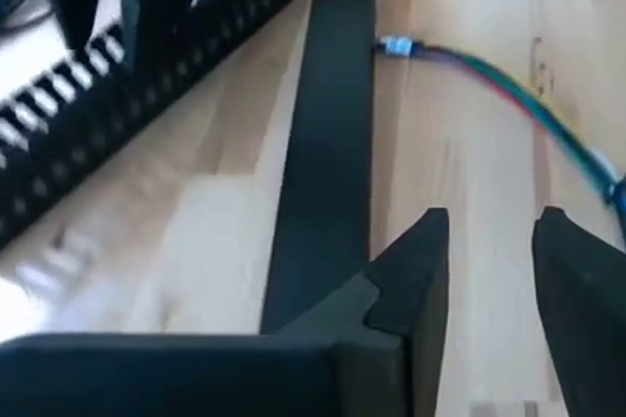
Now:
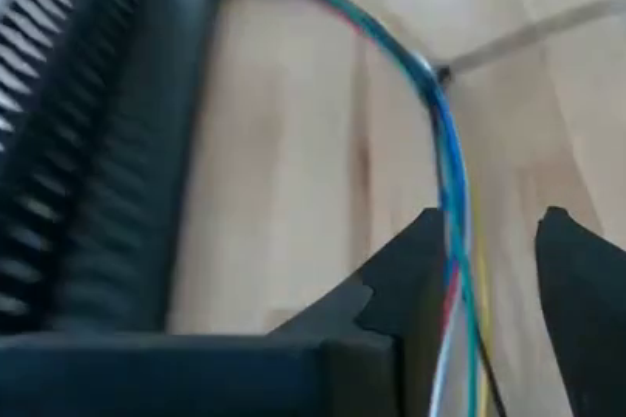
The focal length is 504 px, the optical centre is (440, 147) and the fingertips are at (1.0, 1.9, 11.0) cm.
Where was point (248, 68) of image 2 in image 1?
[417, 140]
